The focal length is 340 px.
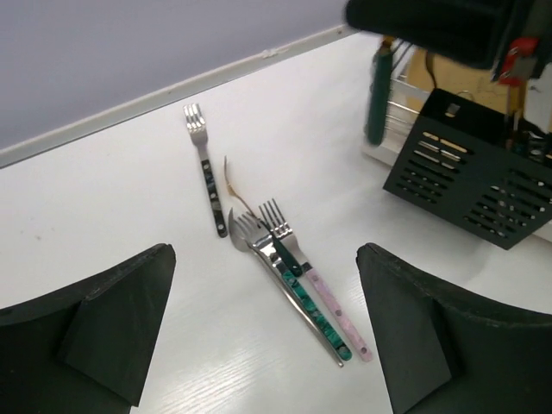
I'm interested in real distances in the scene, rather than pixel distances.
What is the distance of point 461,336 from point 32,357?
0.09 metres

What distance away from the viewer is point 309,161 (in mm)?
472

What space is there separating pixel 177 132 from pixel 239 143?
97mm

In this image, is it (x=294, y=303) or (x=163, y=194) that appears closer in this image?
(x=294, y=303)

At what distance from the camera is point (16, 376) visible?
0.06 metres

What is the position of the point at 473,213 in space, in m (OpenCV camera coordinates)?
(0.211, 0.002, 0.362)

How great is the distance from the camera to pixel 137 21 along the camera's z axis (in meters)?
0.46

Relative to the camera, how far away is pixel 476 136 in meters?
0.29

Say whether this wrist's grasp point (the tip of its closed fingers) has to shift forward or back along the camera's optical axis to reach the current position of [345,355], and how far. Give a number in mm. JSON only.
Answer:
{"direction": "forward", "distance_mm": 205}

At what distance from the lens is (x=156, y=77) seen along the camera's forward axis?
1.752ft

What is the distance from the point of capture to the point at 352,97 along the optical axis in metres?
0.53

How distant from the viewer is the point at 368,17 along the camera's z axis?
6.59 inches

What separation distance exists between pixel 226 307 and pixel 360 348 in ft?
0.50

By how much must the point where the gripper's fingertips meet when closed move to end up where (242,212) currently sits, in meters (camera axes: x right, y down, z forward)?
(-0.040, -0.015, 0.289)

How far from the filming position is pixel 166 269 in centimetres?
14.1

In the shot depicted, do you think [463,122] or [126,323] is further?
[463,122]

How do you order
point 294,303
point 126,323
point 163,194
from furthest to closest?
point 163,194
point 294,303
point 126,323

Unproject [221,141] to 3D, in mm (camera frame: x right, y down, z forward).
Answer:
(-83, -102, 491)

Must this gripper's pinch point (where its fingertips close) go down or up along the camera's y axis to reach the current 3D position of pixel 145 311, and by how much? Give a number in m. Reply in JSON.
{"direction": "down", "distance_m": 0.019}

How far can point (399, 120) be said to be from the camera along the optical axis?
1.370ft

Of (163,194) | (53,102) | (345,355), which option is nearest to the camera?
(345,355)

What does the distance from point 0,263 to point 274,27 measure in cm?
52.7

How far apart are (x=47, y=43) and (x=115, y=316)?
478 mm

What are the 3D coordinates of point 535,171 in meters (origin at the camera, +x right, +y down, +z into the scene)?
(0.220, -0.035, 0.286)

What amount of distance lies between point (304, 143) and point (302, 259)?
0.17 meters

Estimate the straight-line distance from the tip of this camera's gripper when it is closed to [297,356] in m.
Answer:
0.25

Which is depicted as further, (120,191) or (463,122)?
(120,191)
